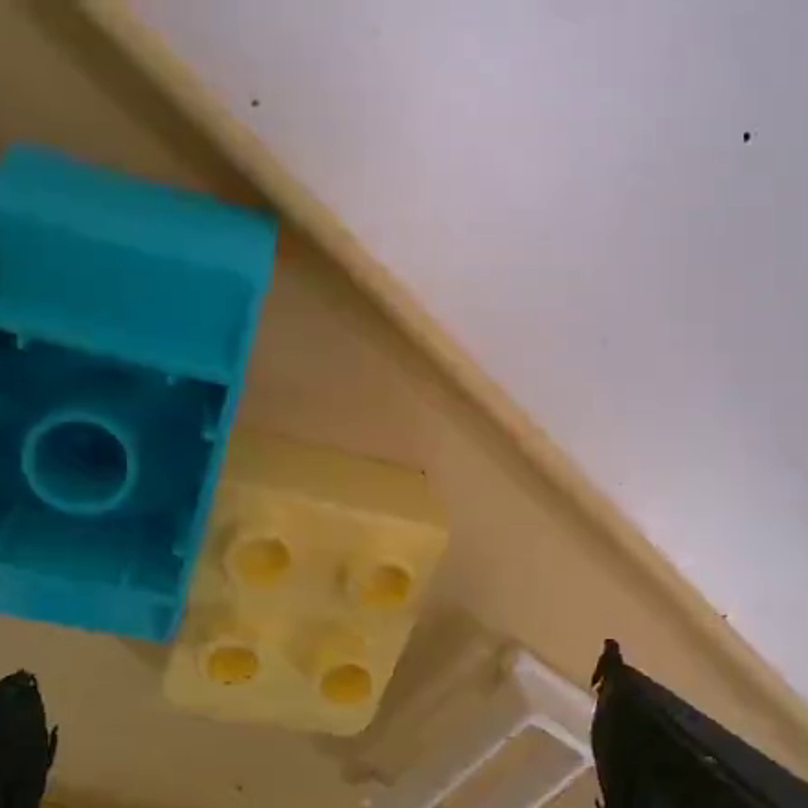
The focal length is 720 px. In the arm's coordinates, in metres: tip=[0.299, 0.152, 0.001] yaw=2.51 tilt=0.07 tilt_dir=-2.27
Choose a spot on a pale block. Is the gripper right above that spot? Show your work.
Pale block: pixel (313, 586)
Spot straight below the gripper: (322, 677)
Error right in the picture ~ -0.001 m
Error up in the picture ~ 0.014 m
Picture right, in the arm's axes = (cos(yaw), sin(yaw)) = (cos(2.51), sin(2.51)) = (-0.807, 0.590)
Picture up, in the arm's axes = (-sin(yaw), cos(yaw)) = (-0.590, -0.807)
Move = error right * picture right + error up * picture up = -0.001 * (-0.807, 0.590) + 0.014 * (-0.590, -0.807) = (-0.007, -0.012) m
Goal = tip + move = (0.299, 0.152) + (-0.007, -0.012) = (0.292, 0.140) m
Length of the move = sqrt((-0.007)**2 + (-0.012)**2) = 0.014 m
Lined up (within 0.02 m)? 0.014 < 0.02, so yes
